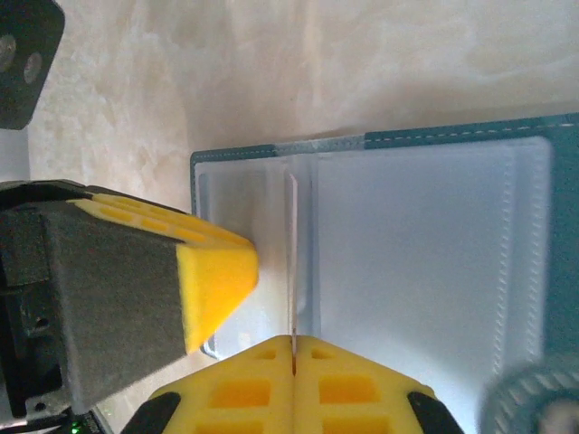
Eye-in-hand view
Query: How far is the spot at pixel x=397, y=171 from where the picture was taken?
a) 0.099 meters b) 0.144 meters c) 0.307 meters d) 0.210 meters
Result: a
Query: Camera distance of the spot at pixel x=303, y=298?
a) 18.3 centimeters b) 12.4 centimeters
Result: b
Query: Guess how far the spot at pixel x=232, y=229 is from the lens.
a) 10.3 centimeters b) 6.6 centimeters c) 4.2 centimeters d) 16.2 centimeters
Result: d
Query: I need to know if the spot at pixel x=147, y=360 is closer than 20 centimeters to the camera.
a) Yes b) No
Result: a
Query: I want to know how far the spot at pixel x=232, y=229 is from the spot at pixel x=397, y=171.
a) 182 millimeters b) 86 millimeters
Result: b
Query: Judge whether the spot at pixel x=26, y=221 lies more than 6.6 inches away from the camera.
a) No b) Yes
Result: a
